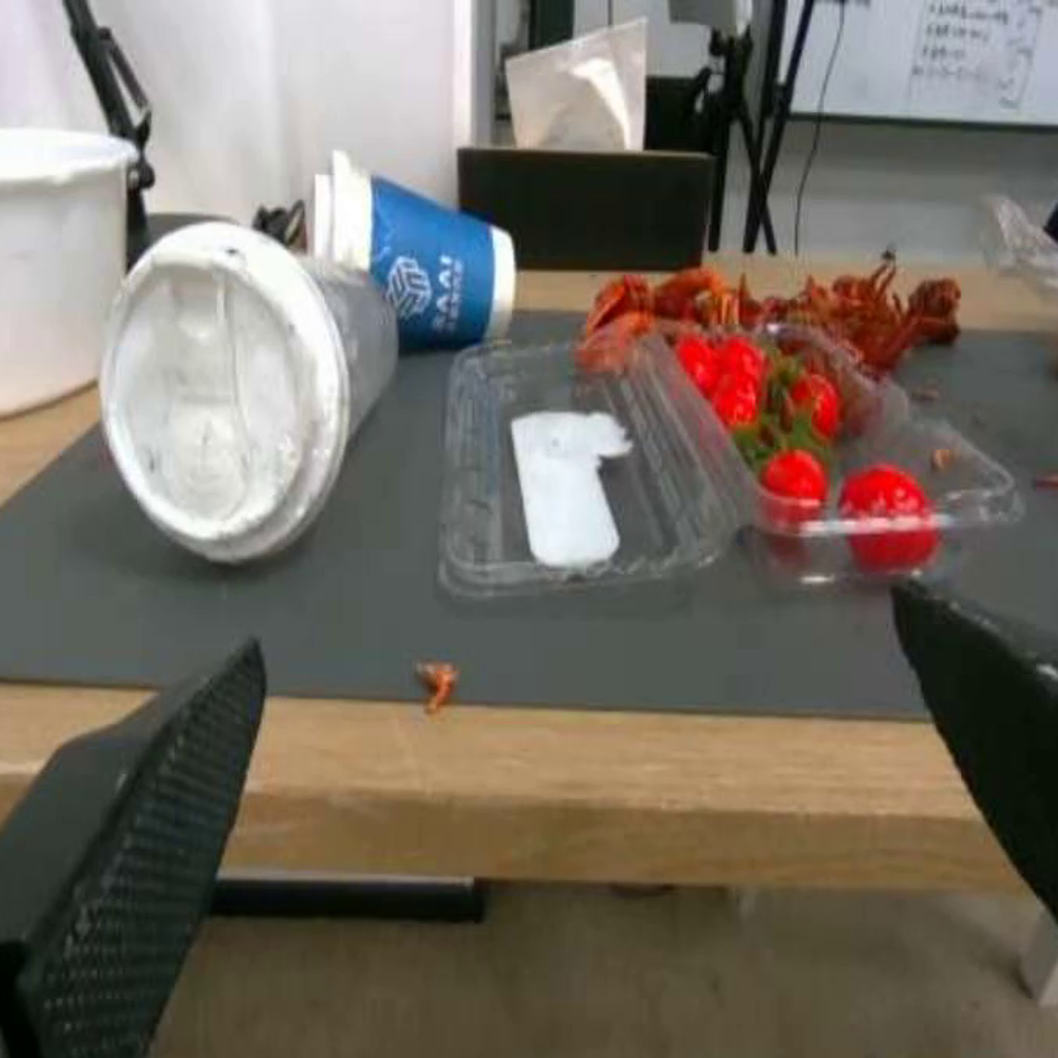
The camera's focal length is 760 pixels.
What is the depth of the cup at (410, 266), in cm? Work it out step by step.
Actual size: about 12.6 cm
Edge pixels: (313, 220), (510, 315)
Size in the image = sqrt((510 - 313)^2 + (315 - 220)^2) = 219 px
Depth = focal length * actual size / size in the image = 760 * 12.6 / 219 = 43.7 cm
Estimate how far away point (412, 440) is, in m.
0.38
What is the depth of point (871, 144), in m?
2.46
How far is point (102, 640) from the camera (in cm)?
24.5
